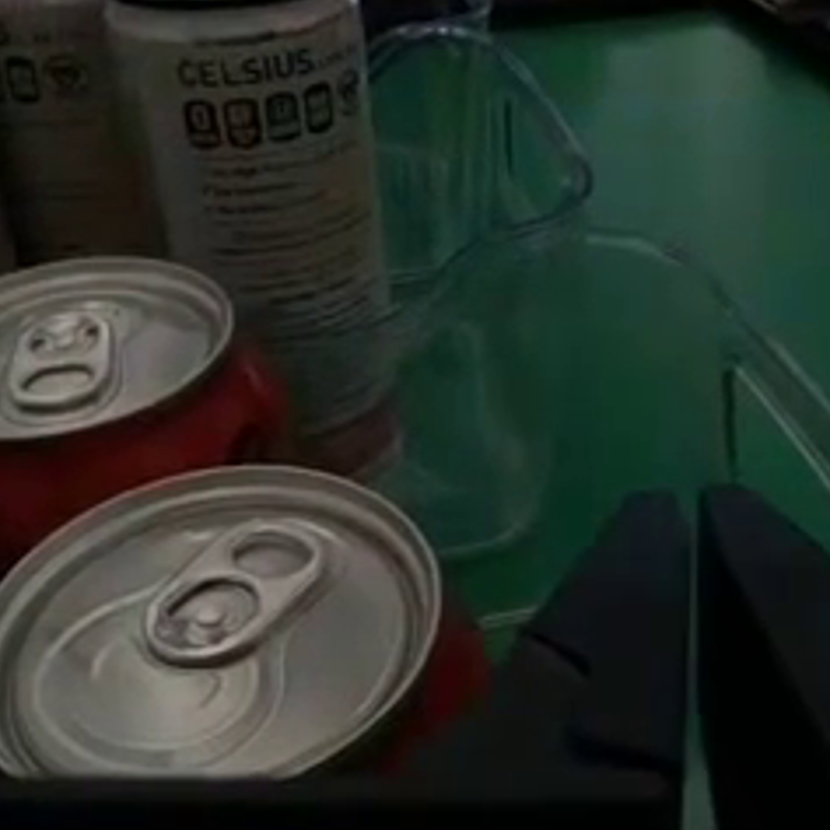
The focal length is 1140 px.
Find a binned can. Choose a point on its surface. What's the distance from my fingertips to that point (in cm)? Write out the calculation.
Where the fingertips would meet: pixel (655, 535), depth: about 10.9 cm
Binned can: pixel (239, 50), depth: about 23.6 cm
Forward = object depth - fingertip depth = 23.6 - 10.9 = 12.7 cm
Right of the fingertips: about -7.4 cm
Down from the fingertips: about -7.9 cm
Distance = sqrt(forward^2 + right^2 + down^2) = sqrt(12.7^2 + (-7.4)^2 + (-7.9)^2) = 16.7 cm
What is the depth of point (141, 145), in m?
0.255
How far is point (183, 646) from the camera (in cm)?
13.3
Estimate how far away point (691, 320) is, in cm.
42.9
